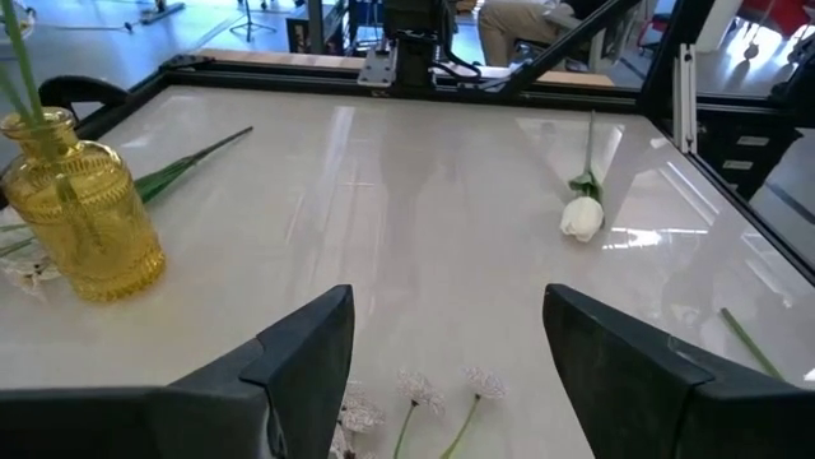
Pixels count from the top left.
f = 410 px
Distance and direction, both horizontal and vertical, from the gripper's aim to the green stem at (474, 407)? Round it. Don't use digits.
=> right: one inch; down: five inches
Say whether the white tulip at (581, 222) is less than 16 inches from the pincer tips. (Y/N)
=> Y
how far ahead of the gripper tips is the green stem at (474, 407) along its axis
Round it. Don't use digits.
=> four inches
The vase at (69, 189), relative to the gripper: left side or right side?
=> left
